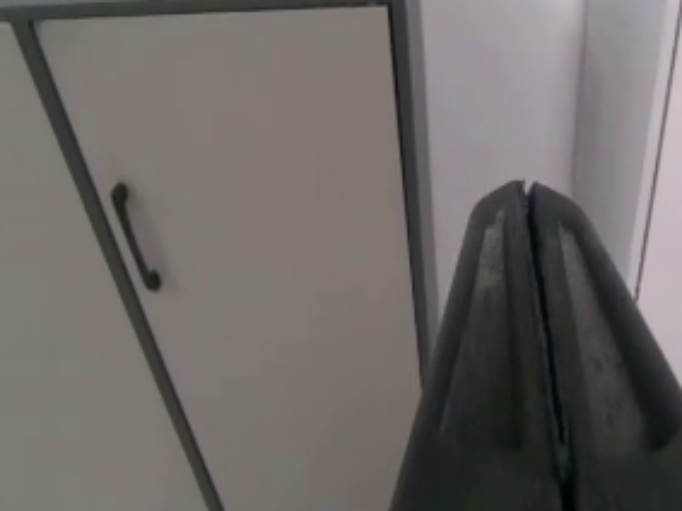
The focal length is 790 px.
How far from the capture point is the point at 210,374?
2.782 ft

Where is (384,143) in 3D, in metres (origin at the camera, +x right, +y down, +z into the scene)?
(0.035, -0.089, 0.641)

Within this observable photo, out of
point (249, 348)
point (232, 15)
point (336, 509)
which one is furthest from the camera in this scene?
point (336, 509)

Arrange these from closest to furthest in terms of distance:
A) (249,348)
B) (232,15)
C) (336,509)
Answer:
(232,15)
(249,348)
(336,509)

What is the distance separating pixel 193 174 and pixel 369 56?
0.184 meters

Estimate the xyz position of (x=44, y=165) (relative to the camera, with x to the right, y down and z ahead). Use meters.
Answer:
(-0.236, -0.073, 0.691)

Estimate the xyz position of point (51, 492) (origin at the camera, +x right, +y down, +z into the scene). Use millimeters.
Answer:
(-336, 280, 1016)

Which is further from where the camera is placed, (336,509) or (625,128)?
(336,509)

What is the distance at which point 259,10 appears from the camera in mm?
581

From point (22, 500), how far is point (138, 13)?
679 mm

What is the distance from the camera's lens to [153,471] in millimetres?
971

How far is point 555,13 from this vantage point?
862 millimetres

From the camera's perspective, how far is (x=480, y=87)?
3.057 ft

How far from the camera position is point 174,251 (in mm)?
740

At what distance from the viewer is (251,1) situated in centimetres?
58.2

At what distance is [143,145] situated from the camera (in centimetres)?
66.7

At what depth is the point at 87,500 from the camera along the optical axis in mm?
1021

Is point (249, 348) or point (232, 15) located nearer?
point (232, 15)

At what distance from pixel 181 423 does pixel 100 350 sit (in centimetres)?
12.9

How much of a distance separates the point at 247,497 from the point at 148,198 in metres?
0.449

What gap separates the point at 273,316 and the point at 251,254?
0.259ft

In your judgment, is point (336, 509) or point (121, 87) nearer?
point (121, 87)

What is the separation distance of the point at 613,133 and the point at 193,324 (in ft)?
1.445
